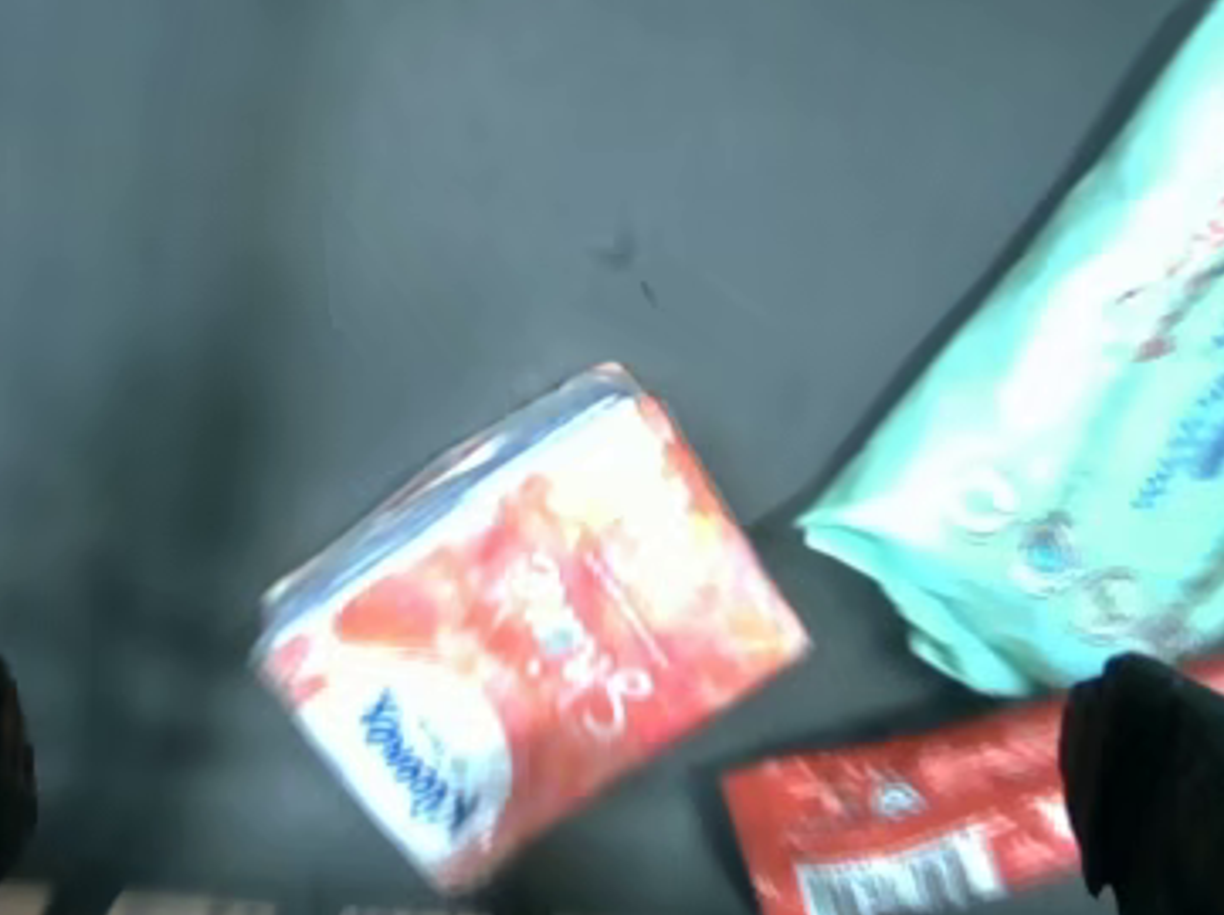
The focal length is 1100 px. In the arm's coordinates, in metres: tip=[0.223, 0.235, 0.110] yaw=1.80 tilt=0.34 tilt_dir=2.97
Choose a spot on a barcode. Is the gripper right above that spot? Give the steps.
Barcode: at (934, 879)
Spot straight below the gripper: (492, 485)
Error right in the image ≈ 0.073 m
Error up in the image ≈ -0.069 m
Image right, in the arm's axes = (cos(yaw), sin(yaw)) = (cos(1.80), sin(1.80)) = (-0.227, 0.974)
Image up, in the arm's axes = (-sin(yaw), cos(yaw)) = (-0.974, -0.227)
Move = error right × image right + error up × image up = 0.073 × (-0.227, 0.974) + (-0.069) × (-0.974, -0.227) = (0.051, 0.087) m
New position = tip + move = (0.223, 0.235) + (0.051, 0.087) = (0.274, 0.322) m
Length of the move = √(0.051² + 0.087²) = 0.101 m
Lined up (within 0.02 m)? 0.101 ≥ 0.02, so no
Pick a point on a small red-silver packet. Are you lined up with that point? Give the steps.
Small red-silver packet: at (540, 615)
Spot straight below the gripper: (492, 485)
Error right in the image ≈ 0.007 m
Error up in the image ≈ -0.020 m
Image right, in the arm's axes = (cos(yaw), sin(yaw)) = (cos(1.80), sin(1.80)) = (-0.227, 0.974)
Image up, in the arm's axes = (-sin(yaw), cos(yaw)) = (-0.974, -0.227)
Move = error right × image right + error up × image up = 0.007 × (-0.227, 0.974) + (-0.020) × (-0.974, -0.227) = (0.018, 0.011) m
New position = tip + move = (0.223, 0.235) + (0.018, 0.011) = (0.241, 0.246) m
Length of the move = √(0.018² + 0.011²) = 0.021 m
Lined up (within 0.02 m)? 0.021 ≥ 0.02, so no
